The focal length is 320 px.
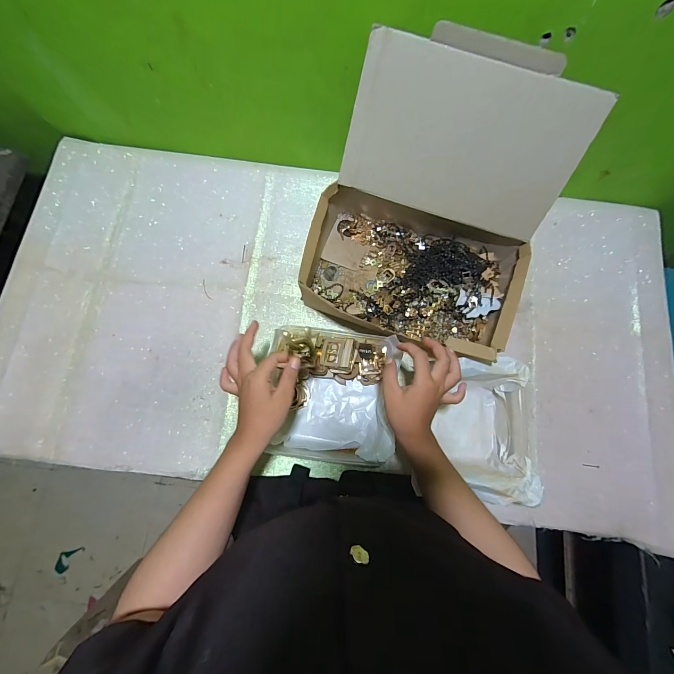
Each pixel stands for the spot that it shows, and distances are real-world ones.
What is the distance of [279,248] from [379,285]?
203mm

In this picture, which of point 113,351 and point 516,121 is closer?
point 516,121

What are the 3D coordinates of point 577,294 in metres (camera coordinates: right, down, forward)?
(0.441, -0.077, 0.584)

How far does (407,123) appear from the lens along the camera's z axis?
1.505 ft

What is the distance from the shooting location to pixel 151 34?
0.437 metres

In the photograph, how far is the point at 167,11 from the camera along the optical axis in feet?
1.335

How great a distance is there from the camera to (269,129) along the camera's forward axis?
0.574 m

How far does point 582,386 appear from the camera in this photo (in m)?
0.556

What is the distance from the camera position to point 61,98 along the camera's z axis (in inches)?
22.04

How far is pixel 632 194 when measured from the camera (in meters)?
0.603

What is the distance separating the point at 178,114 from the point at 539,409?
0.812m

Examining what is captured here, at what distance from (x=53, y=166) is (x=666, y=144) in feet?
3.501

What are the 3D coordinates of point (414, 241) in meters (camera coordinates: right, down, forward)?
(0.143, -0.176, 0.589)

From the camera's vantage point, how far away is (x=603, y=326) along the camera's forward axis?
0.576 metres

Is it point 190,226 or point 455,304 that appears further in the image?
point 190,226

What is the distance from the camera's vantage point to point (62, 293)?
57.6 centimetres

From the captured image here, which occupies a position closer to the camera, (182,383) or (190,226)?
(182,383)

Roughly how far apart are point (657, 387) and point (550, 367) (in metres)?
0.170

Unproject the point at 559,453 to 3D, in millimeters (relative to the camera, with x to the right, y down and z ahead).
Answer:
(374, 196, 538)

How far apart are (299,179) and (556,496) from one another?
2.384 ft

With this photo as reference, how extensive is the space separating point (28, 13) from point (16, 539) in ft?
5.005
